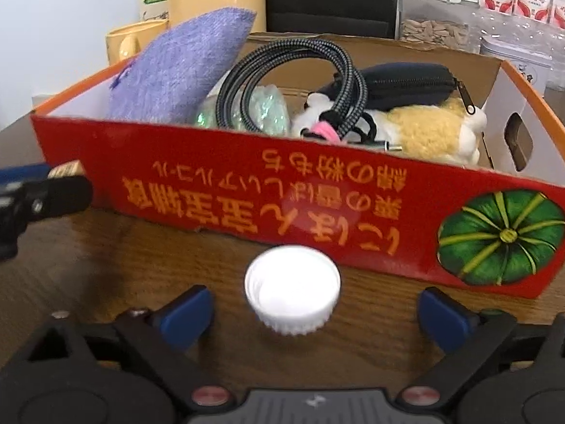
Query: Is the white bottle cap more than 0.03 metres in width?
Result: yes
